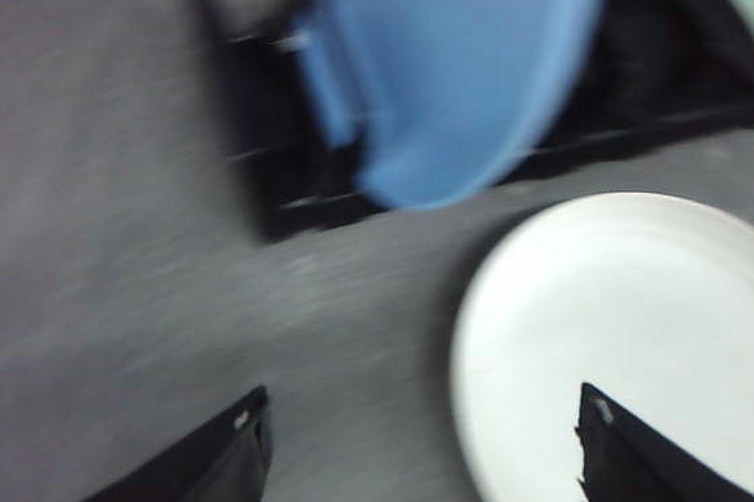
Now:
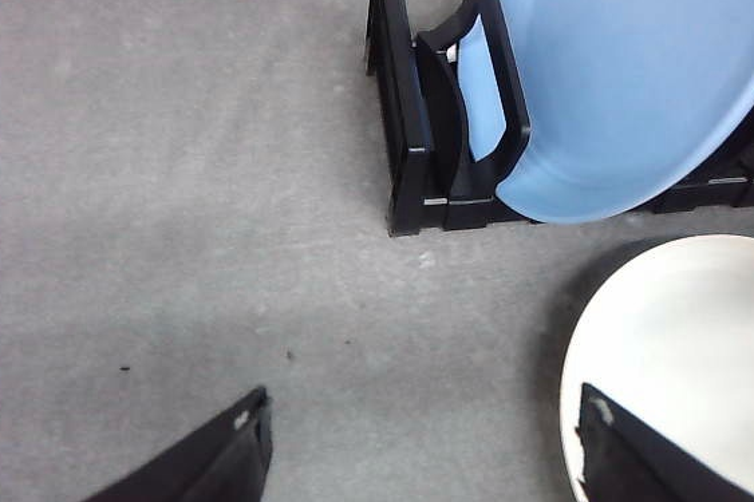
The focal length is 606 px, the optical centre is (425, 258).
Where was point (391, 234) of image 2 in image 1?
[263, 243]
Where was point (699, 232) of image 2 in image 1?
[583, 192]
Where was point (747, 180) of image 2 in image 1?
[623, 130]
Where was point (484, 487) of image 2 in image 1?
[394, 495]
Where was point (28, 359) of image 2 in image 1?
out of view
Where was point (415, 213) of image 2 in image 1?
[281, 218]
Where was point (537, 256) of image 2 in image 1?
[422, 241]
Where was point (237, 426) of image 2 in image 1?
on the gripper
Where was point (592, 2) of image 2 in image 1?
out of view
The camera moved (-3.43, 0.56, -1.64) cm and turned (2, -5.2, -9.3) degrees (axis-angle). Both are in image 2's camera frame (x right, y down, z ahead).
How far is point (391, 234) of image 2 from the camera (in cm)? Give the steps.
Match in image 1: (263, 243)
Lens distortion: small
With the camera's turn undone = (263, 243) rotated by (-2, 5.2, 9.3) degrees = (323, 243)
Shift in x = 323 - 391 = -68 px
Pixels from centre = 323 - 425 = -102 px
Depth = (focal length * move right - pixels from centre * move ahead) / shift = (606 * (-3.43) - (-102) * (-1.64)) / (-68) = (-2078.58 - 167.28) / (-68) = -2245.86 / (-68) = 33.0 cm
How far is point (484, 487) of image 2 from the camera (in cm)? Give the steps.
Match in image 1: (394, 495)
Lens distortion: small
With the camera's turn undone = (394, 495) rotated by (-2, 5.2, 9.3) degrees = (409, 515)
Shift in x = 409 - 484 = -75 px
Pixels from centre = 409 - 425 = -16 px
Depth = (focal length * move right - pixels from centre * move ahead) / shift = (606 * (-3.43) - (-16) * (-1.64)) / (-75) = (-2078.58 - 26.24) / (-75) = -2104.82 / (-75) = 28.1 cm
